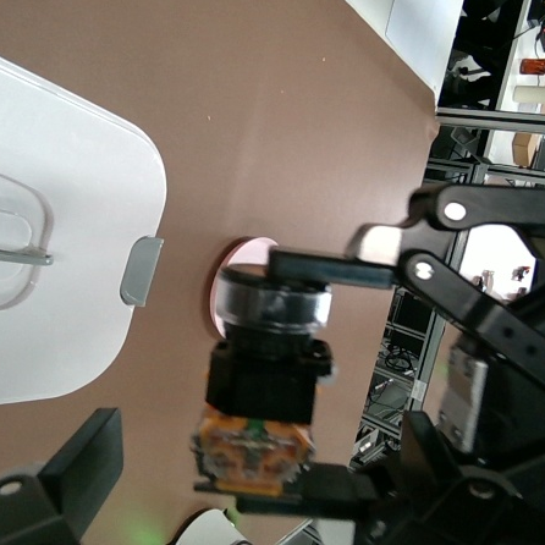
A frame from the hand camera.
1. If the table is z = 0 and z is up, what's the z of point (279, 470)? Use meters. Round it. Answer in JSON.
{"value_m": 0.41}
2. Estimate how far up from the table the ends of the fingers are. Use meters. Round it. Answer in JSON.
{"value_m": 0.40}
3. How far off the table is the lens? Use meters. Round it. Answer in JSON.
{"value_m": 0.49}
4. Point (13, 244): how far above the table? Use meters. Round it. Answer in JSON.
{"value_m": 0.15}
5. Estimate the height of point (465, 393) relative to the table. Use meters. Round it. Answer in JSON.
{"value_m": 0.46}
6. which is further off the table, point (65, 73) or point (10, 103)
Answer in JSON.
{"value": "point (10, 103)"}
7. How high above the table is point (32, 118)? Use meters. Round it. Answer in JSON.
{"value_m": 0.15}
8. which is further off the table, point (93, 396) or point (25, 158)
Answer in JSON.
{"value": "point (25, 158)"}
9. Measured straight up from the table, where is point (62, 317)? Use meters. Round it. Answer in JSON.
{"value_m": 0.15}
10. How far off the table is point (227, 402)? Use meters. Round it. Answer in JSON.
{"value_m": 0.39}
